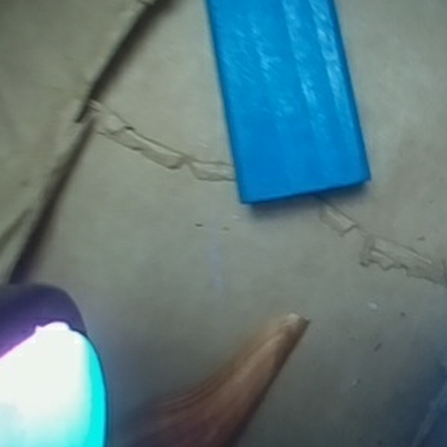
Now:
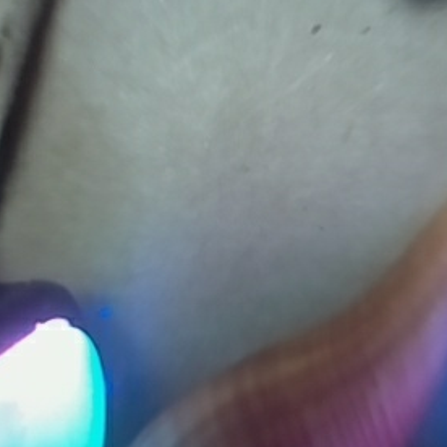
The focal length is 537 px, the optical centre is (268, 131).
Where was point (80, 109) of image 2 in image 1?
[67, 257]
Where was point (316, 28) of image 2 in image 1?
[199, 225]
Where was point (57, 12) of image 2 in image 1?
[60, 202]
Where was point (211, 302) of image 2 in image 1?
[127, 371]
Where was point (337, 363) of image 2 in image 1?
[189, 412]
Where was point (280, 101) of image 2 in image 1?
[175, 264]
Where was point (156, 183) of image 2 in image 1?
[104, 303]
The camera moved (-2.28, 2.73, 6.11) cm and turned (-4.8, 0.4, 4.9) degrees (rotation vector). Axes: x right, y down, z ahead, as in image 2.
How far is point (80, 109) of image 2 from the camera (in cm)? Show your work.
Same point in image 1: (67, 257)
Lens distortion: small
With the camera's turn undone = (67, 257) rotated by (4.8, -0.4, -4.9) degrees = (76, 227)
Parallax in y = 227 - 109 = 118 px
Pixels from centre = 227 - 131 = 96 px
Depth = (focal length * move down - pixels from centre * move ahead) / parallax = (537 * 2.73 - 96 * 6.11) / 118 = (1466.01 - 586.56) / 118 = 879.45 / 118 = 7.5 cm
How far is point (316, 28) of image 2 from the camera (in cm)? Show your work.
Same point in image 1: (199, 225)
Lens distortion: small
With the camera's turn undone = (199, 225) rotated by (4.8, -0.4, -4.9) degrees = (202, 185)
Parallax in y = 185 - 28 = 157 px
Pixels from centre = 185 - 131 = 54 px
Depth = (focal length * move down - pixels from centre * move ahead) / parallax = (537 * 2.73 - 54 * 6.11) / 157 = (1466.01 - 329.94) / 157 = 1136.07 / 157 = 7.2 cm
